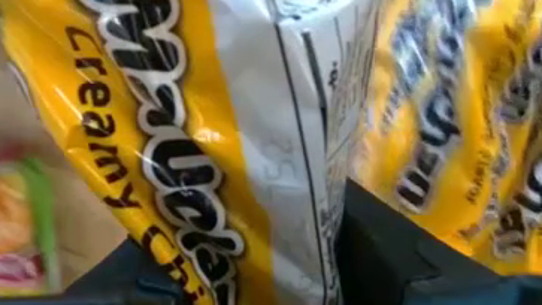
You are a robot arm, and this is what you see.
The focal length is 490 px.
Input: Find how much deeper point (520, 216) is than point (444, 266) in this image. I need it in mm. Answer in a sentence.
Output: Relative to point (444, 266), point (520, 216) is further back by 101mm.
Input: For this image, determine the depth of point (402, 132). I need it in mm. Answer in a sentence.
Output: The z-distance from the camera to point (402, 132) is 172mm.
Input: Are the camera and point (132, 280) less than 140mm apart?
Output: Yes.
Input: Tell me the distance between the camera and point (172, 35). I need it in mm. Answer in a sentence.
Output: The z-distance from the camera to point (172, 35) is 59mm.
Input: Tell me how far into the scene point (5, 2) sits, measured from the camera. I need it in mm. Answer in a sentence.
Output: The distance from the camera to point (5, 2) comes out to 59mm.
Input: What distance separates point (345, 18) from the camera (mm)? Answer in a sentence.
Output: The depth of point (345, 18) is 69mm.
